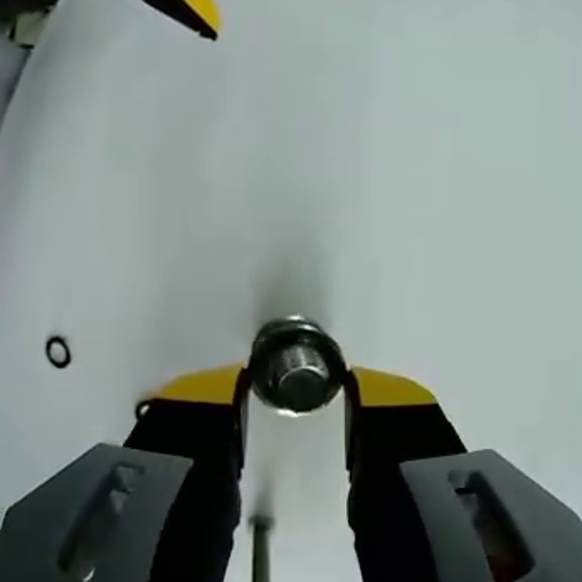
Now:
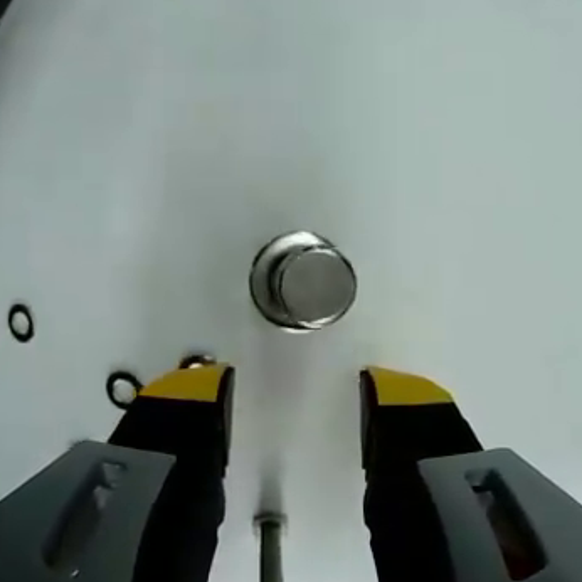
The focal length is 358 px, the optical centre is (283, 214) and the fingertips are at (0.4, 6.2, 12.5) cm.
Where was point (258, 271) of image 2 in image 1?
[259, 346]
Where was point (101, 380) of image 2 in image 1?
[129, 406]
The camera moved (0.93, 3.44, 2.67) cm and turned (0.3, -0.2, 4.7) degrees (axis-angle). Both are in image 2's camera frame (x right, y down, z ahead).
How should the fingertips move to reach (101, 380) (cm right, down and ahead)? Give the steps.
Same point in image 1: (129, 406)
Lens distortion: too large to triangulate
Estimated depth ≈ 13.2 cm
Right of the camera ≈ -8.1 cm
Down from the camera ≈ 7.4 cm
From the fingertips = (right, down, depth) - fingertips = (-8.1, 7.4, 13.2) - (0.4, 6.2, 12.5) = (-8.5, 1.2, 0.7) cm
Between the fingers? no
